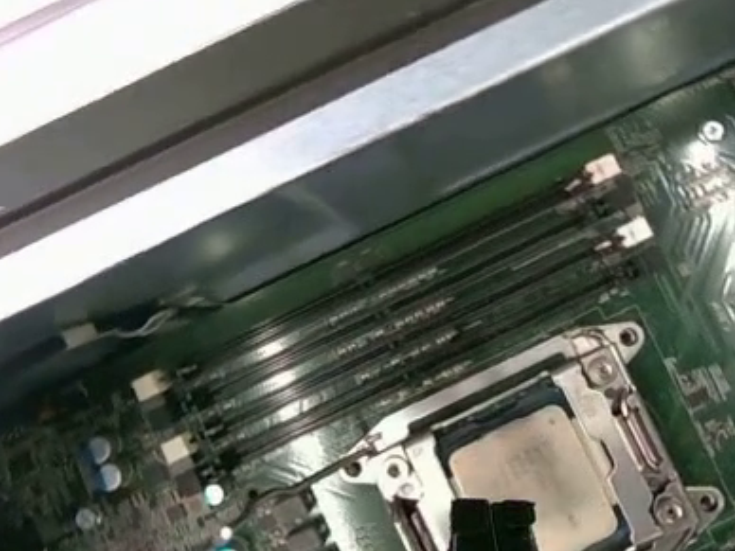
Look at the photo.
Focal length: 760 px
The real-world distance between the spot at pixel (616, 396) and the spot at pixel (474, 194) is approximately 75 millimeters.
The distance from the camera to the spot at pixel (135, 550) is 244 millimeters.
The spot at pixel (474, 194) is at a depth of 232 millimeters.
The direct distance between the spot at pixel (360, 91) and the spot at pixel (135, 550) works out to 202 millimeters.
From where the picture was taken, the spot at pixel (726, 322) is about 223 millimeters away.
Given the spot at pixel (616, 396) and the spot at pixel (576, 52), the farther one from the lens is the spot at pixel (616, 396).
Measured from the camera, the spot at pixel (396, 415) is 233 millimeters away.
